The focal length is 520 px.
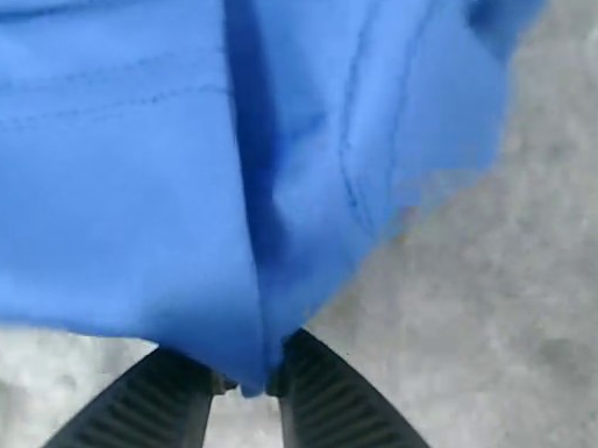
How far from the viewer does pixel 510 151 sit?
0.373 feet

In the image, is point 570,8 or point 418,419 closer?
point 570,8

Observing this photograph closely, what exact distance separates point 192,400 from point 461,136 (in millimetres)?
75

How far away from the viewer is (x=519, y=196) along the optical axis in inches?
4.58

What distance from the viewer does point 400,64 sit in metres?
0.10

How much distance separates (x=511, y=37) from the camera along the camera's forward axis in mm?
105

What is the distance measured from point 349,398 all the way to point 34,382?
0.08 meters

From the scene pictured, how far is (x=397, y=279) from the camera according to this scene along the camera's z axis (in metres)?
0.12

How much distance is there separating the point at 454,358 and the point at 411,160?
51mm

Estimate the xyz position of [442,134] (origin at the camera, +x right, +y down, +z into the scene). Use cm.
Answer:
(2.9, -1.8, 10.6)

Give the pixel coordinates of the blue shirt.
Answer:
[133, 172]

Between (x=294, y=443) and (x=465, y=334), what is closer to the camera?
(x=294, y=443)

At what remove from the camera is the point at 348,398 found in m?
0.10

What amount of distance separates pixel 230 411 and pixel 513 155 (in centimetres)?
8.6

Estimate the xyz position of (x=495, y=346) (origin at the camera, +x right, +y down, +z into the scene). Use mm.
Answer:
(46, 29, 125)

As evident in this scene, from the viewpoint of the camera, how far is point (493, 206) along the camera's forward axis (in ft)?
0.38

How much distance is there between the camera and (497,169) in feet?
0.38
